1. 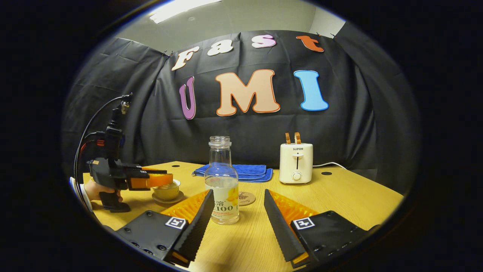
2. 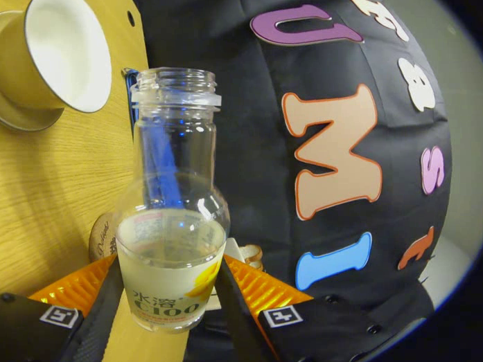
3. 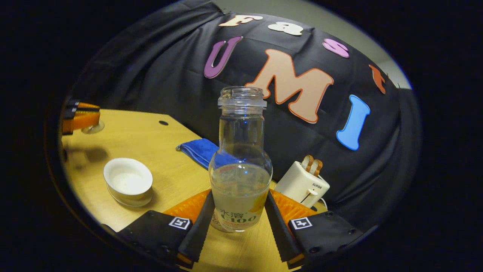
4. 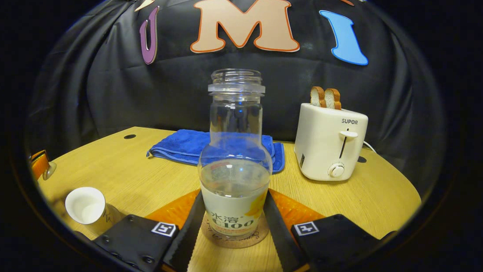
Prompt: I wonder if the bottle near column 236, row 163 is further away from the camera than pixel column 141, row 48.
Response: no

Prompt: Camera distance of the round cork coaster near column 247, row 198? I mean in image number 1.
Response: 29.7 centimeters

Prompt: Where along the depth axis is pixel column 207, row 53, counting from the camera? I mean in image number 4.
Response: 38.6 centimeters

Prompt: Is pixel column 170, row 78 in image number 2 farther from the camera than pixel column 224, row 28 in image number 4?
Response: no

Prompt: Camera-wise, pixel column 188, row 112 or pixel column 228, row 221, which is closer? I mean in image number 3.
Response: pixel column 228, row 221

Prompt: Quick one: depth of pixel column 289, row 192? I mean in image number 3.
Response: 29.4 centimeters

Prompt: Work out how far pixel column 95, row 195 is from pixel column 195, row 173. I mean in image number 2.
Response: 16.3 centimeters

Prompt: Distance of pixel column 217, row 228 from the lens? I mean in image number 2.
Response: 10.5 centimeters

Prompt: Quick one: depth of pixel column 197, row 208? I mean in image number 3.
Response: 9.0 centimeters

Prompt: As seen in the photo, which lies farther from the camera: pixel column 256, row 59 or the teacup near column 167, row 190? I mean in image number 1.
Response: pixel column 256, row 59

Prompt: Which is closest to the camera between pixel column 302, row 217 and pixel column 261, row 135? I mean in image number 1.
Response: pixel column 302, row 217

